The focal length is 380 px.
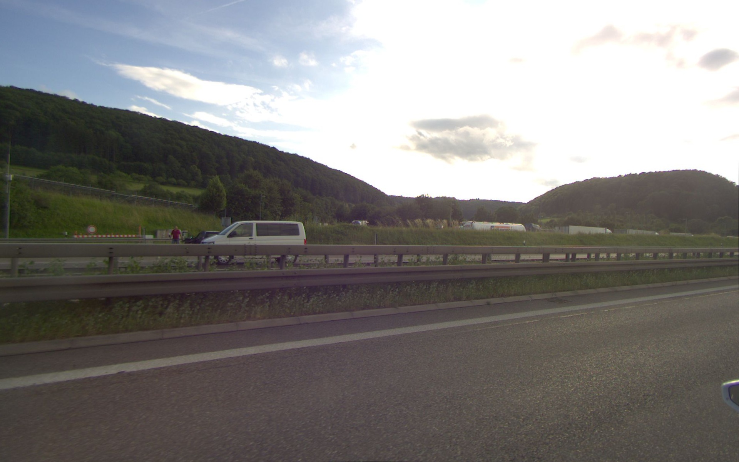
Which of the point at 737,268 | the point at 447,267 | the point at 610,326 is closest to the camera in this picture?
the point at 610,326

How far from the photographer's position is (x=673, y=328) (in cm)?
640

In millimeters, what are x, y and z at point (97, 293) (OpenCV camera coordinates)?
(-3829, 793, 5275)

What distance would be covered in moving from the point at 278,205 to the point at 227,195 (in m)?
13.1

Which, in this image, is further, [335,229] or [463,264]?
[335,229]

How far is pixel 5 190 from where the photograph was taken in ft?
106

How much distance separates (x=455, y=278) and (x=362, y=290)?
106 inches

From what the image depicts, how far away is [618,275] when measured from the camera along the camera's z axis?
12.3 metres

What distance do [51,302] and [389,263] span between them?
633cm

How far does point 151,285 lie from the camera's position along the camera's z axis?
5.59 meters

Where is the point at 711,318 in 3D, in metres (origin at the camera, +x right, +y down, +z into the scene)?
(6.47, 1.55, 7.23)

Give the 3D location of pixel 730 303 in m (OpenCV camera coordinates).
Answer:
(8.49, 1.58, 8.99)

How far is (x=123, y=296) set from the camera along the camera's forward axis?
18.5 feet

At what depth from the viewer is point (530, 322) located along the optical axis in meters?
6.55

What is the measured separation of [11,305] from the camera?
17.1 ft

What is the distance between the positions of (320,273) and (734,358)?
6.07m

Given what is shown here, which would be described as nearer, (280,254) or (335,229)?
(280,254)

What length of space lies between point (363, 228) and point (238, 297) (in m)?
26.2

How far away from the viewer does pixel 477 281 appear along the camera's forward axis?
923 cm

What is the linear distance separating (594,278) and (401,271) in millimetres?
7275

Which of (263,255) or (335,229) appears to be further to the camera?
(335,229)

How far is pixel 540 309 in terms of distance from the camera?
25.2 feet

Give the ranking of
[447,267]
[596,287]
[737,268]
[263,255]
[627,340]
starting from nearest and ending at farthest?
[627,340], [263,255], [447,267], [596,287], [737,268]
